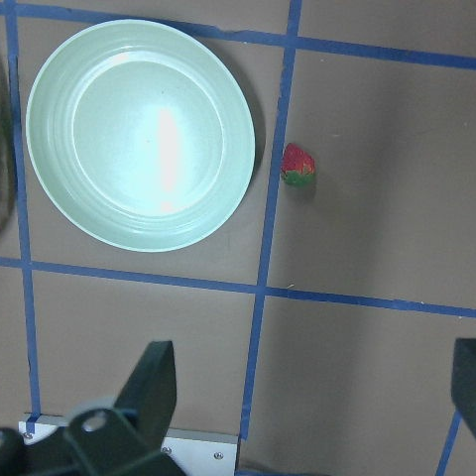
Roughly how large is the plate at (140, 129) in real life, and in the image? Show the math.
True span ≈ 19.5 cm
Opposite edges: (55, 51), (224, 220)
Apparent span = √((224 - 55)² + (220 - 51)²) = 239 px
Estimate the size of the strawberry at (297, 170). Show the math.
True span ≈ 3.5 cm
Opposite edges: (297, 147), (297, 185)
Apparent span = 185 - 147 = 38 px
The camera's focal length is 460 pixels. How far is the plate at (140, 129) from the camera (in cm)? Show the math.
Depth = focal length · true span / apparent span = 460 · 19.5 / 239 = 37.5 cm
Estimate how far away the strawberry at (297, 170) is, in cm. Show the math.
Depth = focal length · true span / apparent span = 460 · 3.5 / 38 = 42.4 cm
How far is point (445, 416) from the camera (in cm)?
52.1
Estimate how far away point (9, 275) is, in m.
0.47
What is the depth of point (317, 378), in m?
0.51
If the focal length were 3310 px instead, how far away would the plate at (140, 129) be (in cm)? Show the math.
Depth = focal length · true span / apparent span = 3310 · 19.5 / 239 = 270.1 cm
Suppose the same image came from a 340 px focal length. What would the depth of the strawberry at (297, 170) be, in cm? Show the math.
Depth = focal length · true span / apparent span = 340 · 3.5 / 38 = 31.3 cm
